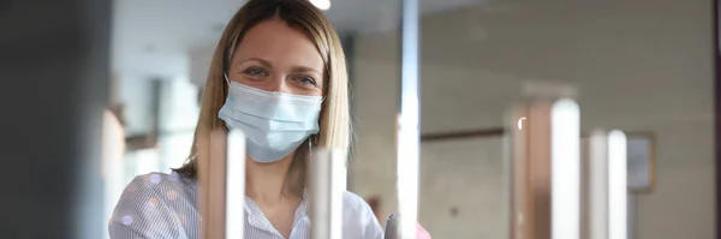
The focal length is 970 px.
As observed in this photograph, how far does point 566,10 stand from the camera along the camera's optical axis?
126 cm

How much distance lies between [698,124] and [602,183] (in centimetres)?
82

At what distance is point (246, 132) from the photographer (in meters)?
0.81

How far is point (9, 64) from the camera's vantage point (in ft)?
2.97

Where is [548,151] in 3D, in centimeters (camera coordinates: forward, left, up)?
(61, -12, -2)

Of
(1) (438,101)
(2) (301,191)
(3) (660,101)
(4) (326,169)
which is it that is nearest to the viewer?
(4) (326,169)

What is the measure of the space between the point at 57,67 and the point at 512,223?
480 mm

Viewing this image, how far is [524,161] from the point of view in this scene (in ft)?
1.99

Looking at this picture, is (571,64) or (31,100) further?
(571,64)

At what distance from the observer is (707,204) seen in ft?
4.43

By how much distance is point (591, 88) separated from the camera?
4.28ft

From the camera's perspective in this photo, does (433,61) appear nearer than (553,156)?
No

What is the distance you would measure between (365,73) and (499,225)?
1.05ft

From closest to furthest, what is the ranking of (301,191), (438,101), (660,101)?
(301,191) < (438,101) < (660,101)

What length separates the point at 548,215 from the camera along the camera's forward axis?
61cm

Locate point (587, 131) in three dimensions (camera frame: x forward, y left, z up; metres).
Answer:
(1.25, -0.29, -0.02)

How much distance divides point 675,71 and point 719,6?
11cm

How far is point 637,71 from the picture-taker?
132cm

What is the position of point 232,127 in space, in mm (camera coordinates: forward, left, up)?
(816, 108, -7)

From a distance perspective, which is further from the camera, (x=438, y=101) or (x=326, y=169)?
(x=438, y=101)

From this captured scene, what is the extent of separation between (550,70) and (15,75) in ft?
2.19

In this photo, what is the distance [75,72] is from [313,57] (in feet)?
0.75

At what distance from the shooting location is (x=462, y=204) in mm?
1113
